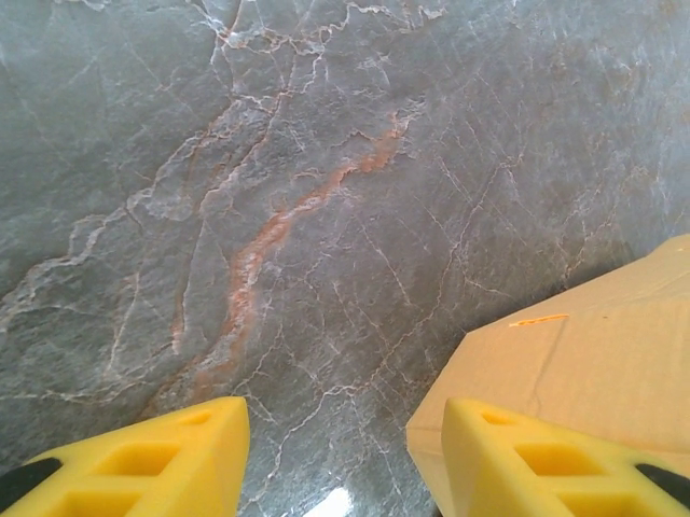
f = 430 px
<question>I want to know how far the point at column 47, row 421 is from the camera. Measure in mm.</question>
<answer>80</answer>
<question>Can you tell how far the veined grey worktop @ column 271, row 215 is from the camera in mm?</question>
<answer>111</answer>
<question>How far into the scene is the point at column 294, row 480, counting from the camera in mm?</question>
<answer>108</answer>
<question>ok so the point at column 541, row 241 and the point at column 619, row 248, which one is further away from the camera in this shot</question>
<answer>point at column 619, row 248</answer>
